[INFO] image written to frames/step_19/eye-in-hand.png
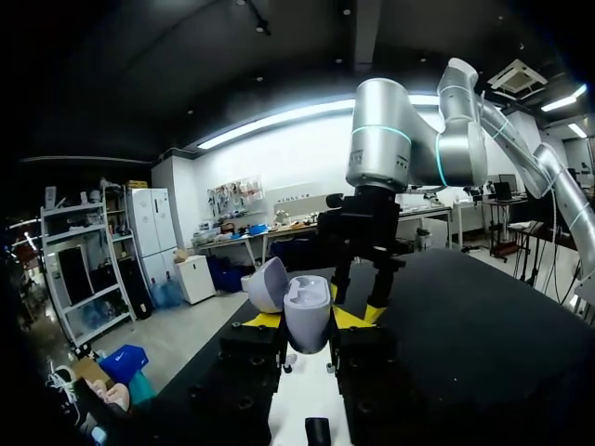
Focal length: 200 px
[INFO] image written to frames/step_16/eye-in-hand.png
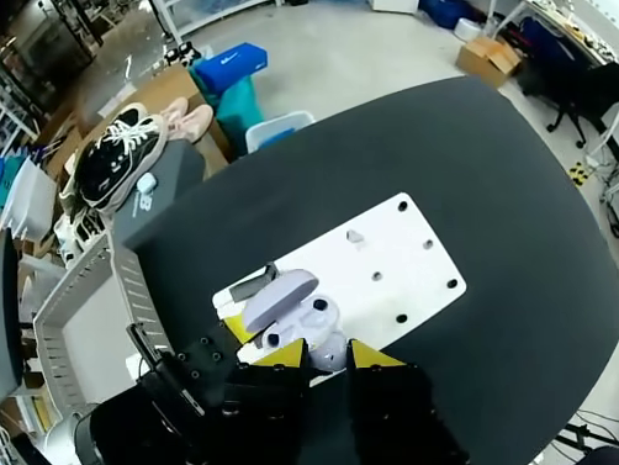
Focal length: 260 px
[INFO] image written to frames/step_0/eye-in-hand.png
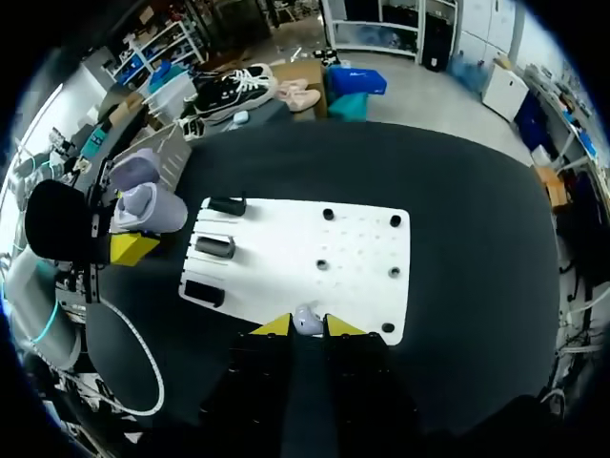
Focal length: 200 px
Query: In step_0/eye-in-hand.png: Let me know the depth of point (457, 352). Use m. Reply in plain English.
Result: From the lens, point (457, 352) is about 0.17 metres away.
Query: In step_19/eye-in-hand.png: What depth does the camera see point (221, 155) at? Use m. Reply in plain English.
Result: Point (221, 155) appears at a camera distance of 3.28 metres.
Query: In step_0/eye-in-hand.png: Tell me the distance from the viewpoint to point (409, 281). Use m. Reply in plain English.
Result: Point (409, 281) is at a depth of 0.21 metres.
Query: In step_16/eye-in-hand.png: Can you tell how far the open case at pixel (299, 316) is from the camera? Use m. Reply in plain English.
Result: By my estimate, the open case at pixel (299, 316) is 0.14 metres from the camera.
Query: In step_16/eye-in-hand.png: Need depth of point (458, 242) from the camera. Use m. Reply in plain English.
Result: The camera is separated from point (458, 242) by 0.31 metres.
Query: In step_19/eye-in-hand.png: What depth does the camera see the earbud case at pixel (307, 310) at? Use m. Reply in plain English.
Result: The range from the camera to the earbud case at pixel (307, 310) is 0.09 metres.
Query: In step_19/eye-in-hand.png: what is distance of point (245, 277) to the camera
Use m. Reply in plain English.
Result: Point (245, 277) lies at roughly 2.69 metres from the camera.
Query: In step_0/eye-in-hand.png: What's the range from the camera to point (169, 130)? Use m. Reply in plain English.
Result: Point (169, 130) is at a depth of 0.30 metres.
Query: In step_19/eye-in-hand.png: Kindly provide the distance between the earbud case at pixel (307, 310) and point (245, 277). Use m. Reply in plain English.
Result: Measured in 3D, the distance from the earbud case at pixel (307, 310) to point (245, 277) is 2.83 metres.
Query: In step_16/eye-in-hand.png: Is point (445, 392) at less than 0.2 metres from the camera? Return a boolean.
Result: False
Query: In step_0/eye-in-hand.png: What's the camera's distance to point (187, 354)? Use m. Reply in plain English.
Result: Point (187, 354) lies at roughly 0.22 metres from the camera.
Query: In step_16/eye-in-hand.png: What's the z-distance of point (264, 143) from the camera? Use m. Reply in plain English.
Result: The estimated depth of point (264, 143) from the camera is 1.14 metres.
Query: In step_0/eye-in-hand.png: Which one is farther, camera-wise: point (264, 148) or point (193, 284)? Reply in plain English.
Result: Of point (264, 148) and point (193, 284), the more distant from the viewpoint is point (264, 148).
